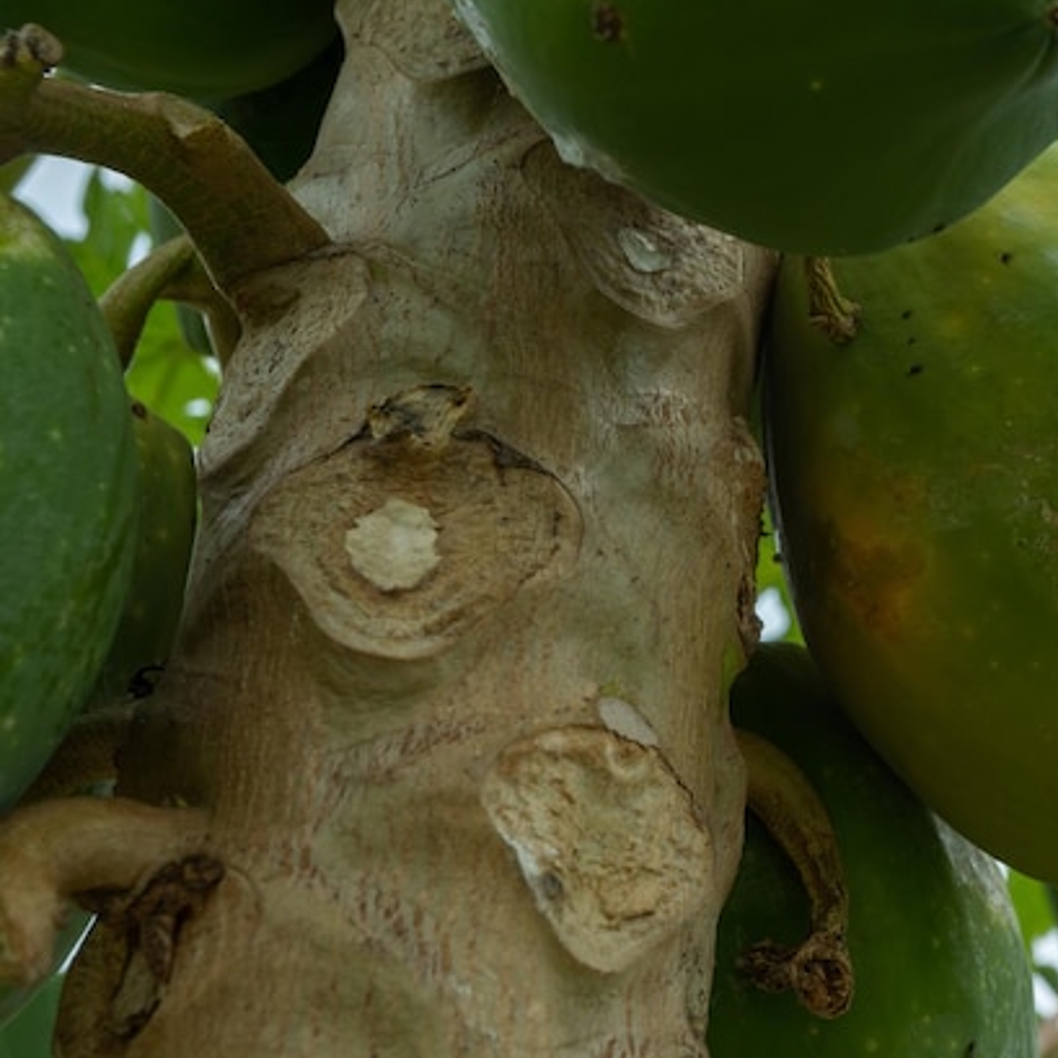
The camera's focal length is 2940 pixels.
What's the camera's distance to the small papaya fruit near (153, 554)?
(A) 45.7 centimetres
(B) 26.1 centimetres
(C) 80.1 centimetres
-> (C)
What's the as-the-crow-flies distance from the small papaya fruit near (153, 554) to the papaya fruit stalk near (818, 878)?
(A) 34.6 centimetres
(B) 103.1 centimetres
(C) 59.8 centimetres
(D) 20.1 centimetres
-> (D)
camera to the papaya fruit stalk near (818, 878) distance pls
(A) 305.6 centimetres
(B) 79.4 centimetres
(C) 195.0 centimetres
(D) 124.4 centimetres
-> (B)
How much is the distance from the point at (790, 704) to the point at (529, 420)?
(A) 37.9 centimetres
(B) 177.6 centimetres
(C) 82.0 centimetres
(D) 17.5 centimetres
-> (D)
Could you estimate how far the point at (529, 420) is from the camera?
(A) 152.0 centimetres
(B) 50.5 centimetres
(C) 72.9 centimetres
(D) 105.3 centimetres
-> (C)
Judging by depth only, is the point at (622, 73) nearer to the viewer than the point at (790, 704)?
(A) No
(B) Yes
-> (B)
